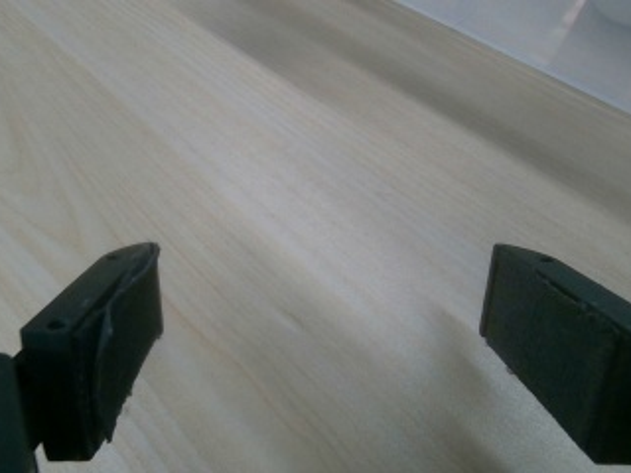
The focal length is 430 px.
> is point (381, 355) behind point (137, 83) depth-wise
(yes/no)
no
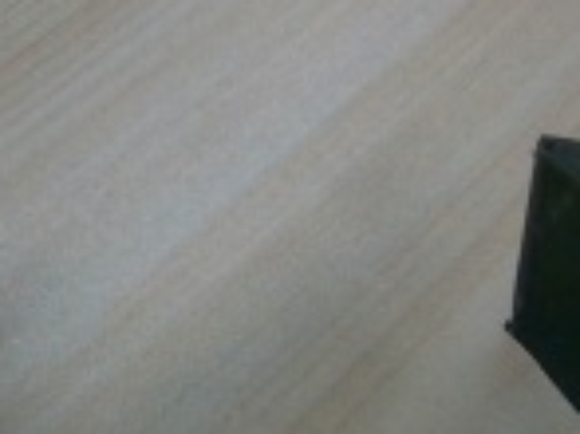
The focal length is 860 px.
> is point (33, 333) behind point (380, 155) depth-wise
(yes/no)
no
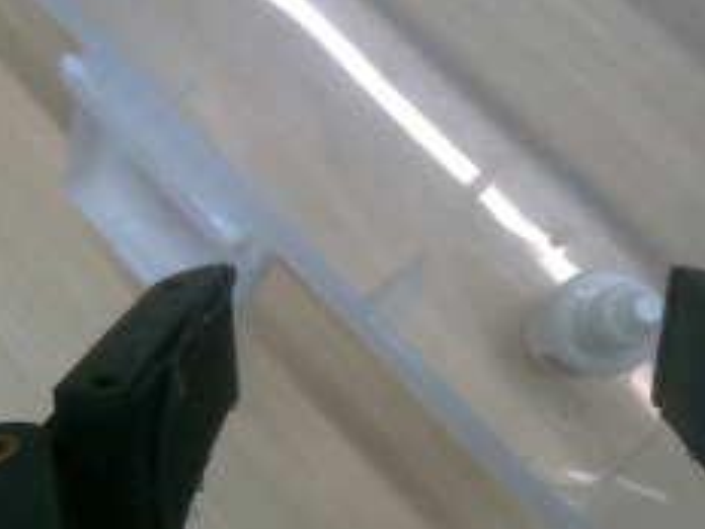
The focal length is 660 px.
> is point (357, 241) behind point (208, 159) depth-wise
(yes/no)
yes
